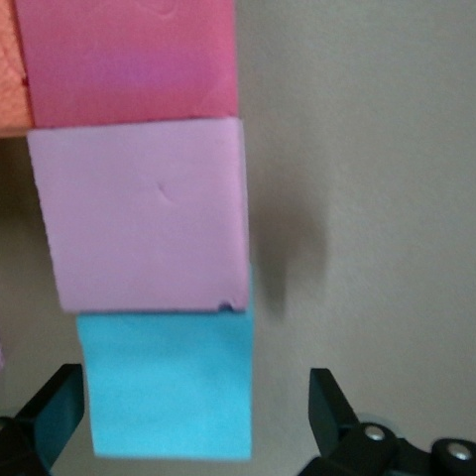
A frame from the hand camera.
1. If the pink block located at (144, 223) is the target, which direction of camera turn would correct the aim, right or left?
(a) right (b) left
b
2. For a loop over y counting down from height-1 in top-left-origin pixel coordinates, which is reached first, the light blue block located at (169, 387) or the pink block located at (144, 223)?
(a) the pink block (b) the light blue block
b
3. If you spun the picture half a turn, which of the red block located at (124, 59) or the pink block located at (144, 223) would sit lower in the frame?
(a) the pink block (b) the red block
b
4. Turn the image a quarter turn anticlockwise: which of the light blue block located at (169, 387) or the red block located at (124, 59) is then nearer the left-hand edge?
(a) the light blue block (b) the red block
b
